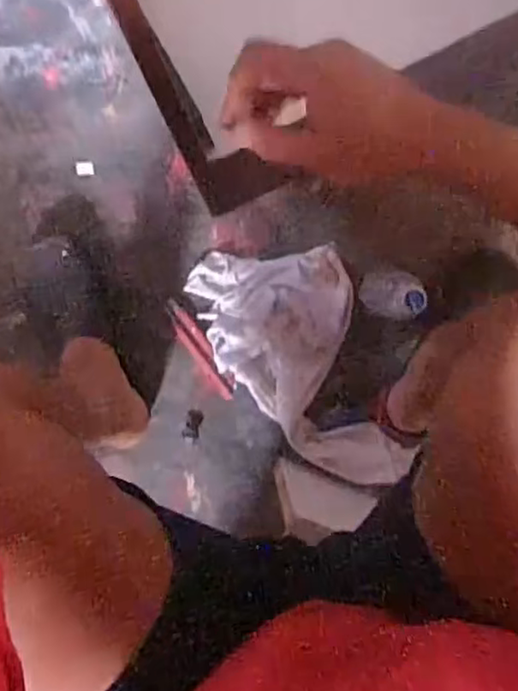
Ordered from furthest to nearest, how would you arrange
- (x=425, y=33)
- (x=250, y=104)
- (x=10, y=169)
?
(x=10, y=169)
(x=425, y=33)
(x=250, y=104)

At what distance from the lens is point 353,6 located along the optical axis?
0.73 metres

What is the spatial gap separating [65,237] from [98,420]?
241 millimetres

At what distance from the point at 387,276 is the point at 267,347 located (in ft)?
0.61

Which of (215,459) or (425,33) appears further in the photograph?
(215,459)

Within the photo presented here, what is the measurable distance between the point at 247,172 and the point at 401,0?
1.092 feet

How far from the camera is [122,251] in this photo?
0.87 meters

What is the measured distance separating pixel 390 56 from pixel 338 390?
0.42m

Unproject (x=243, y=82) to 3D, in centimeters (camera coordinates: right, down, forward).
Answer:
(-1.0, -17.4, 42.4)

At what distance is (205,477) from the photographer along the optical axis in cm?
91.0

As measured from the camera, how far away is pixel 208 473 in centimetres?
91.0

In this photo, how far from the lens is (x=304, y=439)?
888 mm

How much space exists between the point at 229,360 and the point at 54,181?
1.071 ft

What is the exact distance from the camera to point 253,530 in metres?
0.92

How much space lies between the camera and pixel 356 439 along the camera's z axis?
0.88m

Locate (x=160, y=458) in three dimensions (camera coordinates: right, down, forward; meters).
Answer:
(-0.136, 0.156, 0.906)

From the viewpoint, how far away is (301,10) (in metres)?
0.75

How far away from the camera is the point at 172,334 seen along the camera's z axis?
880 millimetres

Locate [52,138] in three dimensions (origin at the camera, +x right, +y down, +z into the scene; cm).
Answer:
(-26.8, -26.9, 84.2)

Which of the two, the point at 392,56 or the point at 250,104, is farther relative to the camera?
the point at 392,56

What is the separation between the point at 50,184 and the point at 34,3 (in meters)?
0.23

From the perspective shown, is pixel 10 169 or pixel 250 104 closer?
pixel 250 104

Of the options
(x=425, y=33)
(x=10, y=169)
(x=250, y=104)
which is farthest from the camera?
(x=10, y=169)
